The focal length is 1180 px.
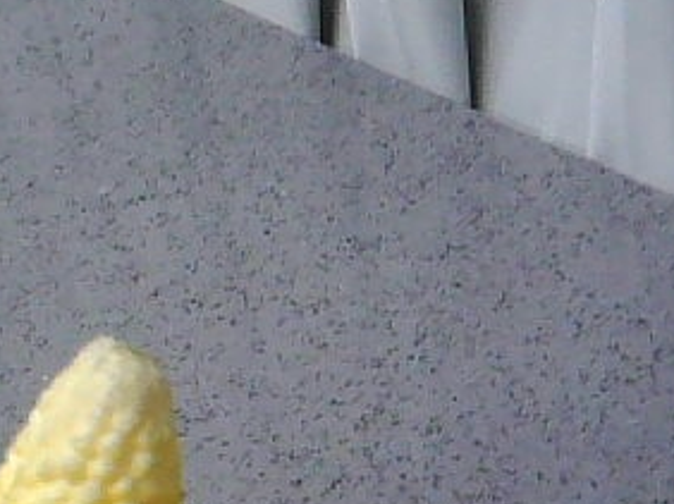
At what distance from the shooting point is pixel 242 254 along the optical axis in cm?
48.5

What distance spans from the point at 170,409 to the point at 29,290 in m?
0.33

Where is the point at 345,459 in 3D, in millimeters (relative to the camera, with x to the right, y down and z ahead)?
(3, 72, 406)

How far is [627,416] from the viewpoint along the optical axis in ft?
1.32

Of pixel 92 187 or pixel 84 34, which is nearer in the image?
pixel 92 187

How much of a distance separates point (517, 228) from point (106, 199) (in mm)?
178

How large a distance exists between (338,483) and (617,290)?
133 mm

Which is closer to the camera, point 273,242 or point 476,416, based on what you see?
point 476,416

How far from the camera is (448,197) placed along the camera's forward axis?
19.52 inches

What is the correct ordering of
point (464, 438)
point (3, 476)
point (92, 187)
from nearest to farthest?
1. point (3, 476)
2. point (464, 438)
3. point (92, 187)

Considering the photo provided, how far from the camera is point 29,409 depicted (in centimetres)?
43.7

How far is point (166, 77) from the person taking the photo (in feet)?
1.90

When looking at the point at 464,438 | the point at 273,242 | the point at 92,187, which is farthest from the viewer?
the point at 92,187

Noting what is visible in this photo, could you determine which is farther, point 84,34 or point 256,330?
point 84,34

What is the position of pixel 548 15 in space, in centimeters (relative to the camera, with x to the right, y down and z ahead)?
(8.7, -9.8, 48.8)

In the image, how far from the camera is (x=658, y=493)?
381 mm

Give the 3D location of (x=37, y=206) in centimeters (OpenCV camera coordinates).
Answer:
(-12.9, -1.9, 52.0)

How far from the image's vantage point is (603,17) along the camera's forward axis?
1.439 feet

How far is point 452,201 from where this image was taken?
49.3cm

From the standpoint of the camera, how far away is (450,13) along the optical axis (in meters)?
0.51

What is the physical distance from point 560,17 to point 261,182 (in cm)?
14.4

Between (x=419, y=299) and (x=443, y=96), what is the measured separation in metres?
0.13

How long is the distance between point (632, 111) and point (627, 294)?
74 mm
